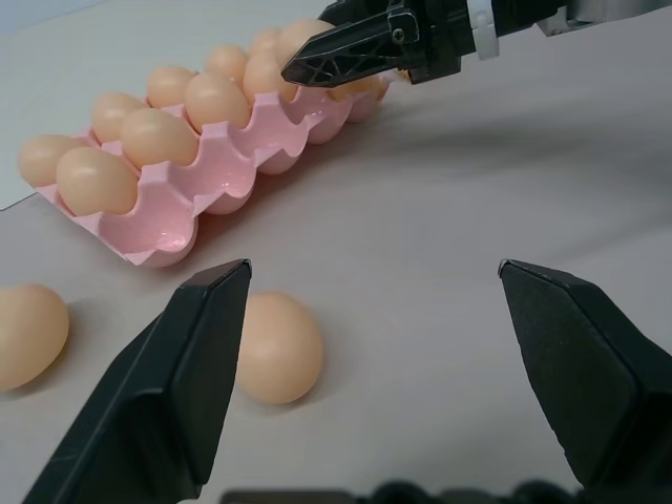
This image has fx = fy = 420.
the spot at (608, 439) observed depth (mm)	65
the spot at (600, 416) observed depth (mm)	67
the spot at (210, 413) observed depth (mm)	72
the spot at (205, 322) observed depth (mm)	70
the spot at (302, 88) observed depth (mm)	278
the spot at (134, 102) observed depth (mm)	271
